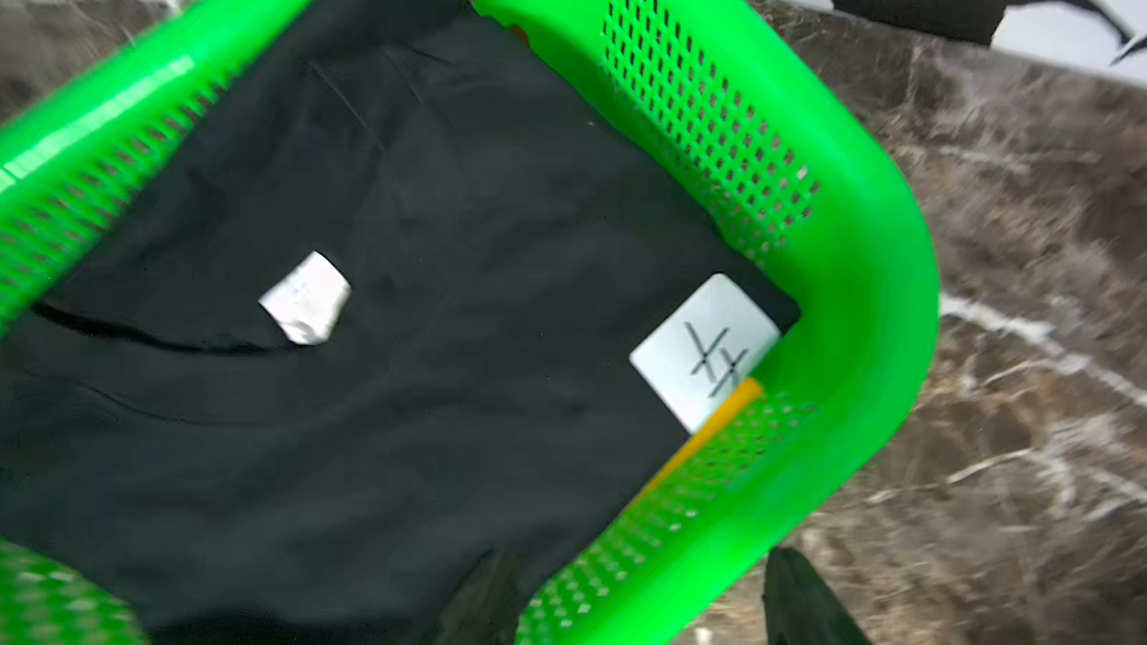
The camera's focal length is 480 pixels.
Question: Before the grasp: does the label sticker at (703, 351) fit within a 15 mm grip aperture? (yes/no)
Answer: No.

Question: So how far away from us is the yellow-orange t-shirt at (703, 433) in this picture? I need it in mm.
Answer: 178 mm.

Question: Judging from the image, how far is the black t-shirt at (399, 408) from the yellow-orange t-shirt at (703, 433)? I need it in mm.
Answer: 117 mm.

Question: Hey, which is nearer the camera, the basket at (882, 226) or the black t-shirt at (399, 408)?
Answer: The basket.

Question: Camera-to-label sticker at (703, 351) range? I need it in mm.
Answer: 175 mm.

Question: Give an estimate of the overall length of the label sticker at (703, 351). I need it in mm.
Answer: 48 mm.

